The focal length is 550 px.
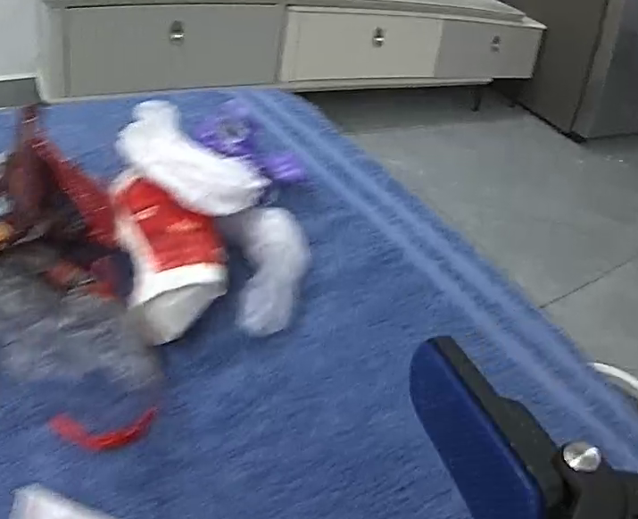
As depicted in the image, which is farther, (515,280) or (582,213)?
(582,213)

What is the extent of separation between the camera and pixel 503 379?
307mm

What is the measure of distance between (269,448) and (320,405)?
0.04 m

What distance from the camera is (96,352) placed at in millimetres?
210

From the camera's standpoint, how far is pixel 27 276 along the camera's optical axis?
26.2 centimetres

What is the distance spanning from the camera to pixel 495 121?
1982mm

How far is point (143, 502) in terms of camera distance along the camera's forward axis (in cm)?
20.8

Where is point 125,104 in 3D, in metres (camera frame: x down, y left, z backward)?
(-0.144, 0.179, -0.474)

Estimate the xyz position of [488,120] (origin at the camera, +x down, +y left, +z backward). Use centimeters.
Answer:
(-49.7, -66.1, -196.8)

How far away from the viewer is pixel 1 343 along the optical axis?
217 millimetres

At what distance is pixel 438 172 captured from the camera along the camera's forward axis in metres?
1.55

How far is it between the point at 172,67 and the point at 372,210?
104.8cm

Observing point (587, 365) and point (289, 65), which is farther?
point (289, 65)

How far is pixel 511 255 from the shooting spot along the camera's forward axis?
1284 mm

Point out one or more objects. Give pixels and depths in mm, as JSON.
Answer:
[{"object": "blue cloth", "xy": [285, 474], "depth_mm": 236}]

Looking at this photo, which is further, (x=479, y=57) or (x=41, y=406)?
(x=479, y=57)

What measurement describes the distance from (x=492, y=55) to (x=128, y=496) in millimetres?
1990

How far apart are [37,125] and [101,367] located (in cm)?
13.9
